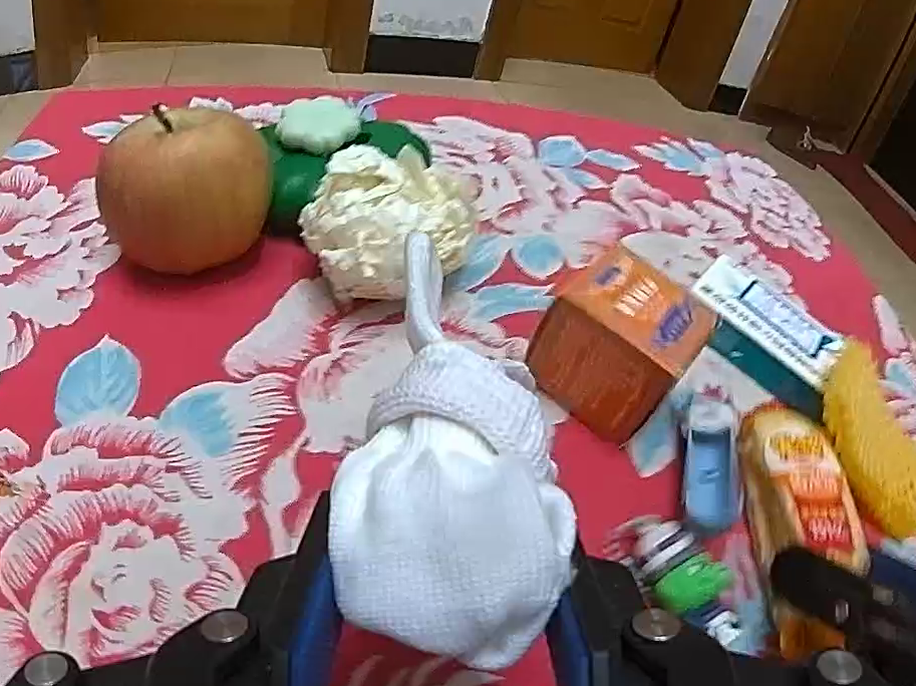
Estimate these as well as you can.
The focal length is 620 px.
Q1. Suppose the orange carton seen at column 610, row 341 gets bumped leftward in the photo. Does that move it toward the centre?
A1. yes

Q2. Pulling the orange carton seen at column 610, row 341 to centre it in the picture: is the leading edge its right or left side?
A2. left

